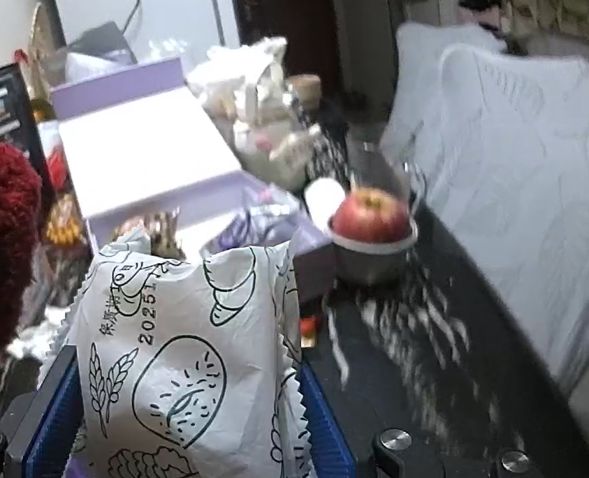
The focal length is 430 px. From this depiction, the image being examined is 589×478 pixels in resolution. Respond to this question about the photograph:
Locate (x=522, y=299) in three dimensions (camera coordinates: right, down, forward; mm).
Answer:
(313, 78, 522)

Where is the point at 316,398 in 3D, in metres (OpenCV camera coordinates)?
(0.006, 0.036, 0.095)

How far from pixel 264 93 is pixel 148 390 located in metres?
0.521

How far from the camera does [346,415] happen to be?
0.294ft

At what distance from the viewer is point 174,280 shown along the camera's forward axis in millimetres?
100

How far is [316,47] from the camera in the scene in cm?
379.3

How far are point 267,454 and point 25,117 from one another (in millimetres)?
616

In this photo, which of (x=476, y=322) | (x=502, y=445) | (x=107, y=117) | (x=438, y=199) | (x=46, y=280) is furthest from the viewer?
(x=438, y=199)

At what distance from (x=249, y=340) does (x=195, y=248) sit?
1.458 feet

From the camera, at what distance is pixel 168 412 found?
8.8 centimetres

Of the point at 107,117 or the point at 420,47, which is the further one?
the point at 420,47

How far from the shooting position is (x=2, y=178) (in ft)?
0.492

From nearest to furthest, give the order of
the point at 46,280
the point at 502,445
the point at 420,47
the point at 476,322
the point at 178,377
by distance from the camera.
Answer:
the point at 178,377, the point at 502,445, the point at 476,322, the point at 46,280, the point at 420,47

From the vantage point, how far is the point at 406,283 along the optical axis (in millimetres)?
444

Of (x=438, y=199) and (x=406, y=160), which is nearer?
(x=406, y=160)

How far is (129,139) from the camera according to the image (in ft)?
1.929

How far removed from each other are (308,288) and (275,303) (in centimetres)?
33.1

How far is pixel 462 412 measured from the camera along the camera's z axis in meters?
0.303

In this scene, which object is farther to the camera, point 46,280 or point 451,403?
point 46,280

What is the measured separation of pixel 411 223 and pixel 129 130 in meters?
0.429

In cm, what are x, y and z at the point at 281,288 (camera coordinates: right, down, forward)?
(-0.3, 1.2, 10.6)

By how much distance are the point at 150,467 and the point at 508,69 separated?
68.7 centimetres

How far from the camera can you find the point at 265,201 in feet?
1.661
